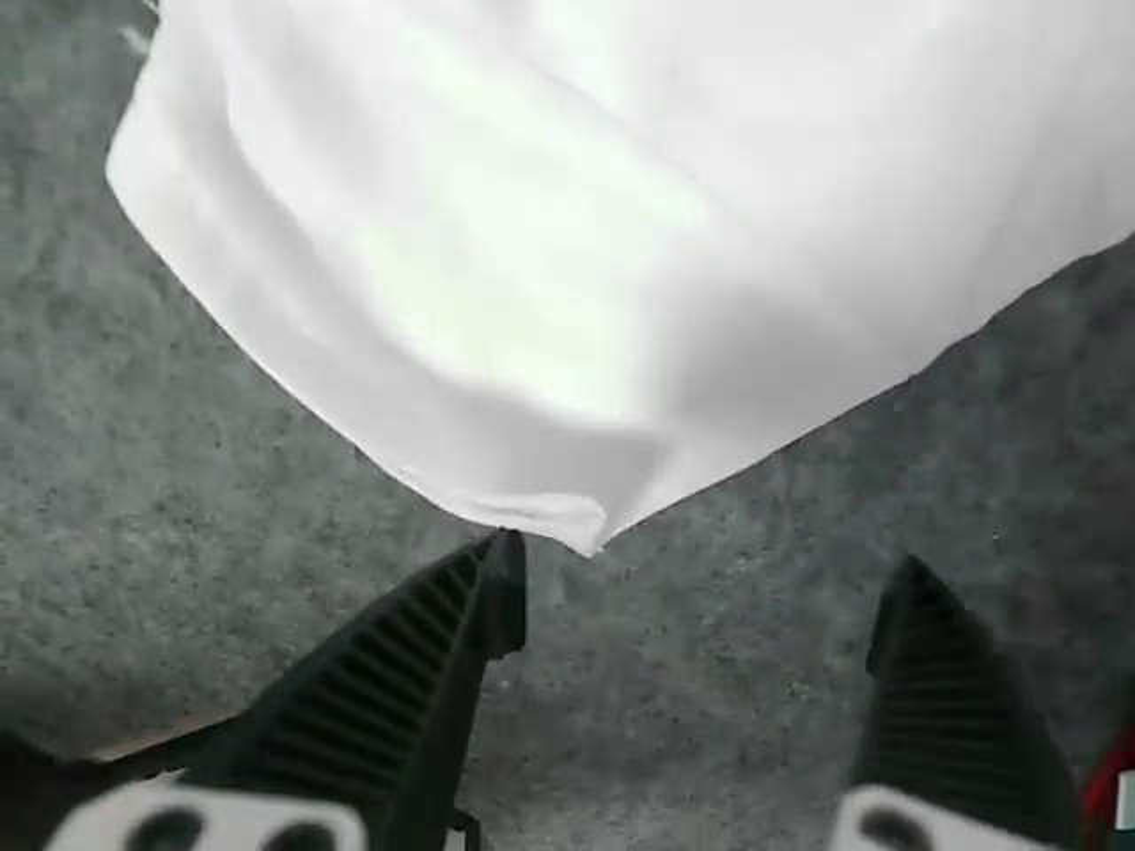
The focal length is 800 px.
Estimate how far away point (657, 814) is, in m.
0.225
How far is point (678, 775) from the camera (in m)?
0.218
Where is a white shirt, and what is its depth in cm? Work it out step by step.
Pixel: (568, 268)
Edge pixels: (178, 278), (1048, 278)
Apparent size = 1048 - 178 = 870 px
Actual size ~ 16.7 cm
Depth = focal length * actual size / apparent size = 800 * 16.7 / 870 = 15.4 cm
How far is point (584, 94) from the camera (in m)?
0.138
